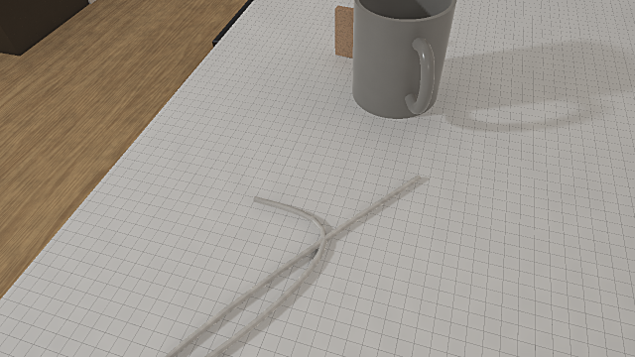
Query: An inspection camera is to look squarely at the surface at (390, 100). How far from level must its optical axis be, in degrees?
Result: 0
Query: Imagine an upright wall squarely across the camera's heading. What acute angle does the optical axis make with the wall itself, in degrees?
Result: 42
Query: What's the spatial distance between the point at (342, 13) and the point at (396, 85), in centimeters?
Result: 11
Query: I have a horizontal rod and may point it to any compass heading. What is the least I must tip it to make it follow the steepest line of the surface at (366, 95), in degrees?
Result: 90
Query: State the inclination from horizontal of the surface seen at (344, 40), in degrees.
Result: 90
